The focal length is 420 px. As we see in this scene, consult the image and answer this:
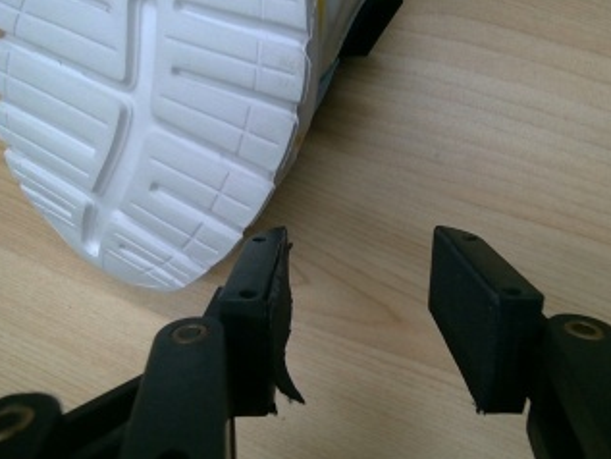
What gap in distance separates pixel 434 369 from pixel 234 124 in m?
0.119

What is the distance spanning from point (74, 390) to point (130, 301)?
0.143ft

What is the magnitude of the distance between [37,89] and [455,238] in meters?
0.124

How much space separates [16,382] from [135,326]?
58 mm

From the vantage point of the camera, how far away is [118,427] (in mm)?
65

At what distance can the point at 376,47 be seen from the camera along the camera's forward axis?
0.179 m

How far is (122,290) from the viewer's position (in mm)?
182

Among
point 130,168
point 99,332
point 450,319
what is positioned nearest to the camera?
point 450,319

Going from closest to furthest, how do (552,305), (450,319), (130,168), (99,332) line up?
(450,319) < (130,168) < (552,305) < (99,332)

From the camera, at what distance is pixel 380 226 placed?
170mm

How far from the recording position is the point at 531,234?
162mm

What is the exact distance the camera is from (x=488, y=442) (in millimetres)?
156

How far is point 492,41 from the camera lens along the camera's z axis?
6.78 inches

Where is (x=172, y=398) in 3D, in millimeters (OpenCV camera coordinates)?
(-18, 23, 57)

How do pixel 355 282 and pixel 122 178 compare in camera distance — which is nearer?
pixel 122 178

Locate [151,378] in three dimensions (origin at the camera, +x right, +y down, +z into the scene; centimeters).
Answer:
(-2.2, 2.1, 6.0)

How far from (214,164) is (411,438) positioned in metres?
0.127

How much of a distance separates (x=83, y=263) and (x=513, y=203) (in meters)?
0.183

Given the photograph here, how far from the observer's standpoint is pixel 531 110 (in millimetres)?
167

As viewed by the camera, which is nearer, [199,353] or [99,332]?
[199,353]

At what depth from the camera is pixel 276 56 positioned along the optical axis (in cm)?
10.0

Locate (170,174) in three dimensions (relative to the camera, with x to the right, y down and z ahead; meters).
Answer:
(-0.038, -0.015, 0.119)

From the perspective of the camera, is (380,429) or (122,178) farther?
(380,429)
